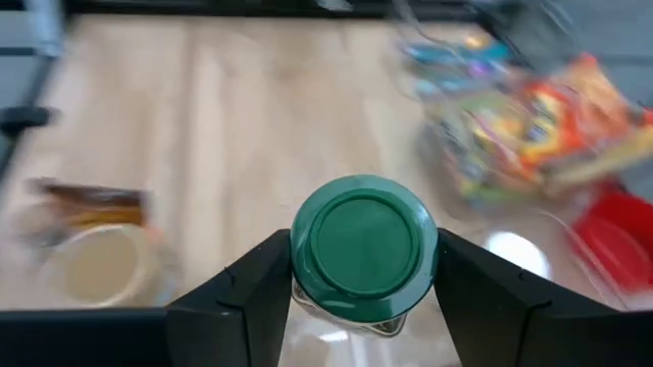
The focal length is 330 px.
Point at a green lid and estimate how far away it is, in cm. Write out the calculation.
Location: (364, 242)
Opposite edges: (294, 222), (433, 276)
Apparent span = sqrt((433 - 294)^2 + (276 - 222)^2) = 149 px
Actual span ≈ 4.3 cm
Distance = focal length * actual span / apparent span = 330 * 4.3 / 149 = 9.5 cm
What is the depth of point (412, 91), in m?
0.519
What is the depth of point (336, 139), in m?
0.446
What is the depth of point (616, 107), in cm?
33.0
